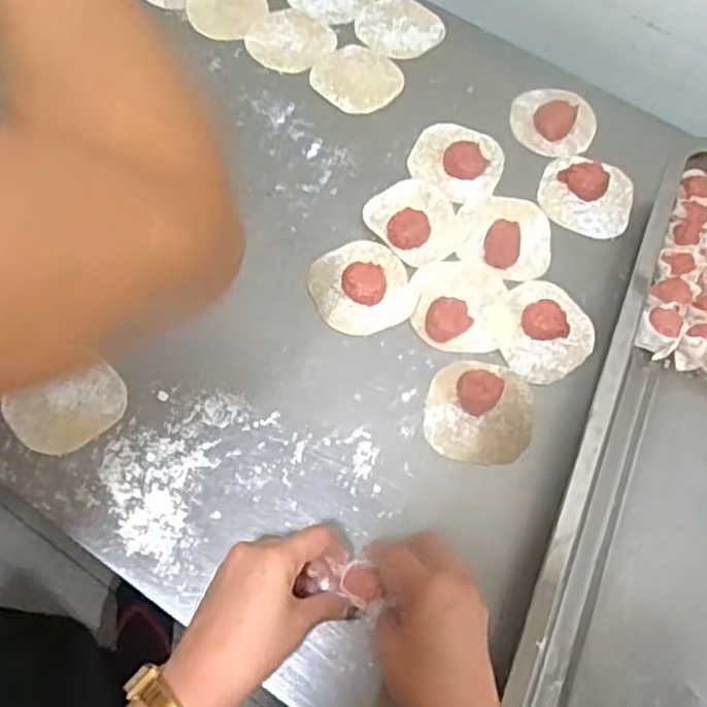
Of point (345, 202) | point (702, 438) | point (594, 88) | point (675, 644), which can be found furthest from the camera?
point (594, 88)

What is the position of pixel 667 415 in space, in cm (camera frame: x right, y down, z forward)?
(24.4, 4.9, 55.5)

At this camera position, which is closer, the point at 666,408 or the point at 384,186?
the point at 666,408

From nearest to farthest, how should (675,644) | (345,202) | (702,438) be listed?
(675,644), (702,438), (345,202)

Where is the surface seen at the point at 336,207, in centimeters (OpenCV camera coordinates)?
(-1.5, -12.6, 61.4)

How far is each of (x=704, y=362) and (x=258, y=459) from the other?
34.9 centimetres

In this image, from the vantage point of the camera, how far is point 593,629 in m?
0.483

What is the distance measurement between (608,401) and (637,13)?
40.1cm

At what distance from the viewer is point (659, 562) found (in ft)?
1.663

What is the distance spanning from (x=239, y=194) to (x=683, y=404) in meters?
0.402

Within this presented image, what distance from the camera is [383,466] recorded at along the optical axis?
526 millimetres

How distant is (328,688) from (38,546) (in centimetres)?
89.5

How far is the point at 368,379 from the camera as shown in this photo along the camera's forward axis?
551mm

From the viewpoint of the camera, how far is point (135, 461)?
0.515 meters

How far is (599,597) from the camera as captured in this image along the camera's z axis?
493mm

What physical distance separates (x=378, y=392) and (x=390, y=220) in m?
0.157

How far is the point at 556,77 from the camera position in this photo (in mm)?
696

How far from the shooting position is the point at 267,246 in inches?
23.42

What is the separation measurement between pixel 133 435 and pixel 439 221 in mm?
305

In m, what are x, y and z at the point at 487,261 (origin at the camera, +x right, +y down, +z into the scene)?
(0.113, -0.077, 0.597)

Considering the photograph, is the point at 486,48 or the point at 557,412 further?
the point at 486,48

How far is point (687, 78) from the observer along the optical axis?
676 millimetres
